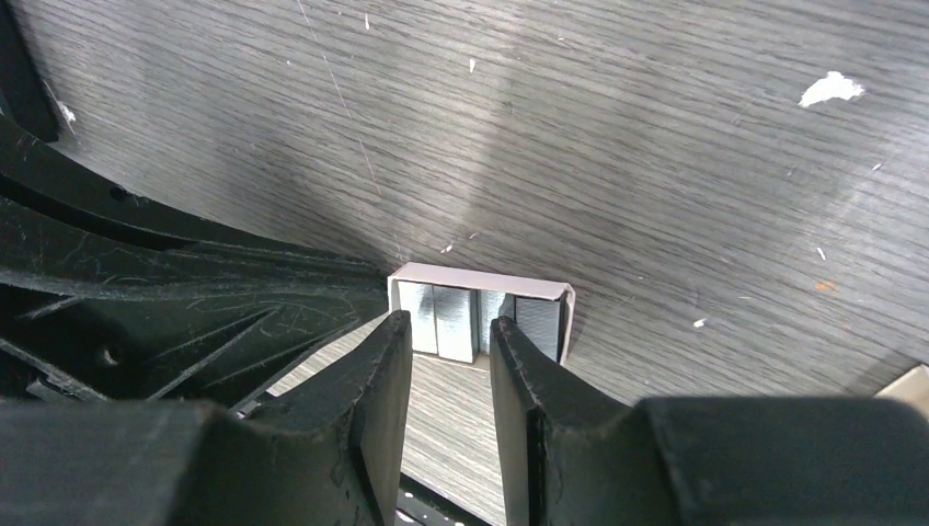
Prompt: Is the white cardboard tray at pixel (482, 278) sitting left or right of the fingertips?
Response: Right.

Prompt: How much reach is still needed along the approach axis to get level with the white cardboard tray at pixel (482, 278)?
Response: 0.5 in.

